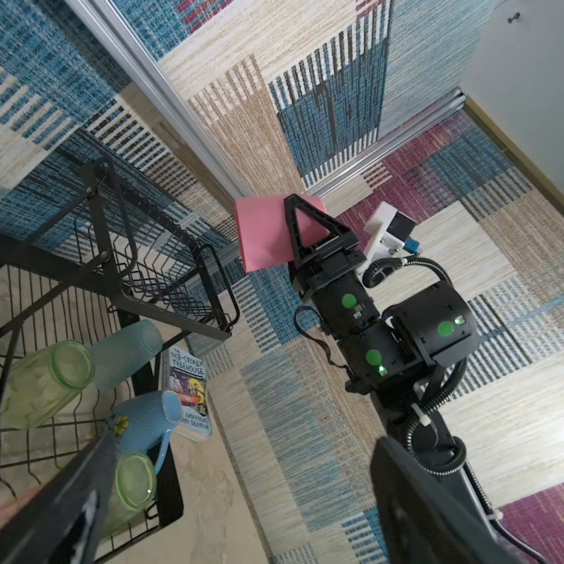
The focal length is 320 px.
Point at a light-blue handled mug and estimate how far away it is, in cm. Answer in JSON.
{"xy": [143, 421], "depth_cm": 48.4}
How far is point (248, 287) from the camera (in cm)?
94.6
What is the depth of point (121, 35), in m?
0.30
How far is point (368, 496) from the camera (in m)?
0.75
